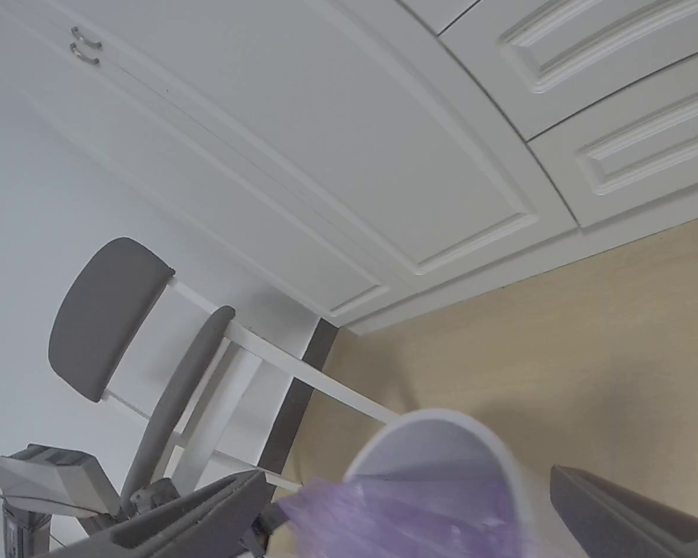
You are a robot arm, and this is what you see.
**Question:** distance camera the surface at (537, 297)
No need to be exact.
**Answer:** The estimated depth of the surface at (537, 297) from the camera is 21 in.

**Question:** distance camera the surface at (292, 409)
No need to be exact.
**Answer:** The estimated depth of the surface at (292, 409) from the camera is 42 in.

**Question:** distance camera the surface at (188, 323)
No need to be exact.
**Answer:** The estimated depth of the surface at (188, 323) from the camera is 39 in.

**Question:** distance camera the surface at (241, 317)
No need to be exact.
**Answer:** The estimated depth of the surface at (241, 317) from the camera is 43 in.

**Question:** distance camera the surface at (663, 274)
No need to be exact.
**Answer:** The estimated depth of the surface at (663, 274) from the camera is 12 in.

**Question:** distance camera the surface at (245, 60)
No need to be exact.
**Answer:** The estimated depth of the surface at (245, 60) from the camera is 17 in.

